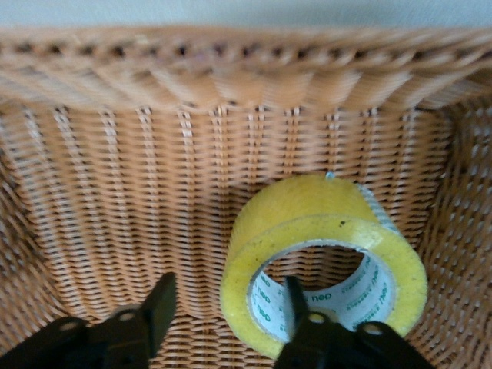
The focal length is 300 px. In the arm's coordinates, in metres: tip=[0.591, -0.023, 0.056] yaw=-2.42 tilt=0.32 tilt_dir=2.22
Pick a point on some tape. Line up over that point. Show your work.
Tape: pixel (307, 211)
Going straight down, the gripper lands at: (230, 296)
Gap right in the picture: about 0.041 m
Gap up in the picture: about 0.052 m
Picture right, in the arm's axes = (cos(yaw), sin(yaw)) = (cos(-2.42), sin(-2.42)) = (-0.751, -0.661)
Picture up, in the arm's axes = (-sin(yaw), cos(yaw)) = (0.661, -0.751)
Move = gap right * picture right + gap up * picture up = 0.041 * (-0.751, -0.661) + 0.052 * (0.661, -0.751) = (0.004, -0.066) m
New position = tip + move = (0.591, -0.023) + (0.004, -0.066) = (0.595, -0.089) m
Distance to move = sqrt(0.004^2 + (-0.066)^2) = 0.066 m
Lined up to begin with (within 0.02 m)? 0.066 >= 0.02, so no
